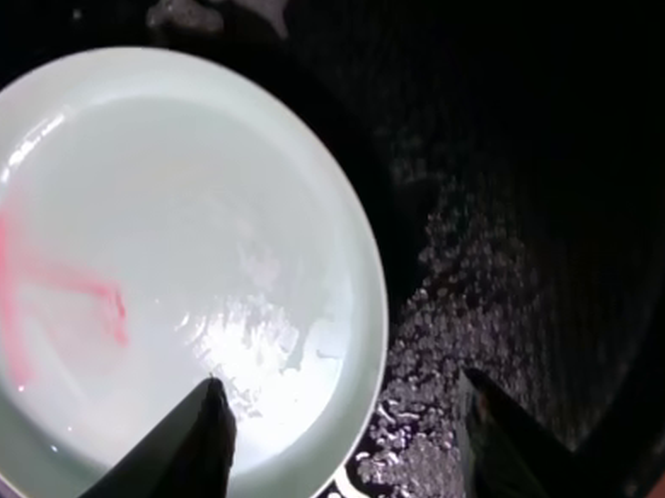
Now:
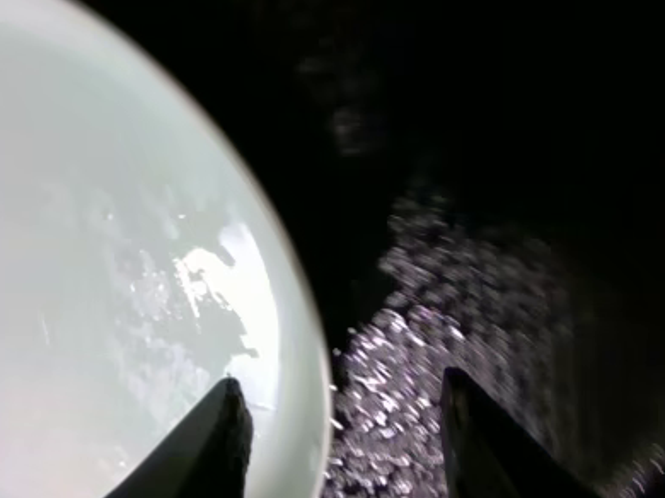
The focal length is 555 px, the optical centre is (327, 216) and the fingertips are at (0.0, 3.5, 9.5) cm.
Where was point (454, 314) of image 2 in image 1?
[465, 292]
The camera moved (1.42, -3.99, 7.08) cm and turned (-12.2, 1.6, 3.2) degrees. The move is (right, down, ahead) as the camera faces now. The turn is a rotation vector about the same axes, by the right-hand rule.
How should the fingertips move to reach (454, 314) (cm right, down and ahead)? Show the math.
In image 1: (465, 292)
Lens distortion: small
Without the rotation = (465, 292) rotated by (12.2, -1.6, -3.2) degrees = (449, 166)
Shift in y = 166 - 314 = -148 px
Pixels from centre = 166 - 216 = -50 px
Depth = (focal length * move down - pixels from centre * move ahead) / shift = (555 * (-3.99) - (-50) * 7.08) / (-148) = (-2214.45 - (-354)) / (-148) = -1860.45 / (-148) = 12.6 cm
Right of the camera = (x - centre x) * depth / focal length = (454 - 327) * 12.6 / 555 = 2.9 cm
Down from the camera = (y - centre y) * depth / focal length = (314 - 216) * 12.6 / 555 = 2.2 cm
From the fingertips = (right, down, depth) - fingertips = (2.9, 2.2, 12.6) - (0.0, 3.5, 9.5) = (2.9, -1.3, 3.1) cm
Between the fingers? no
